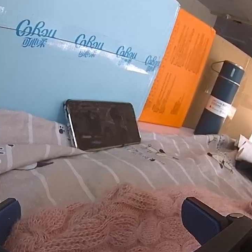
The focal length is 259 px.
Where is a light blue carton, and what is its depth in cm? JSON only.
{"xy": [18, 20], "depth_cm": 23.9}
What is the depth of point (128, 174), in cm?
30.0
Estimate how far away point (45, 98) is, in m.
0.32
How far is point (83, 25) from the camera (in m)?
0.30
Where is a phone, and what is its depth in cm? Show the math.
Position in the image: (103, 124)
Edge pixels: (98, 100), (106, 148)
Apparent span = √((106 - 98)² + (148 - 100)²) = 49 px
Physical span ≈ 7.4 cm
Distance from the camera = focal length · physical span / apparent span = 259 · 7.4 / 49 = 39.1 cm
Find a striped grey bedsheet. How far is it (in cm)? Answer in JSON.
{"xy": [101, 169], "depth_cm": 28.5}
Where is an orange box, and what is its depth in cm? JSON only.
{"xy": [180, 72], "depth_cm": 58.5}
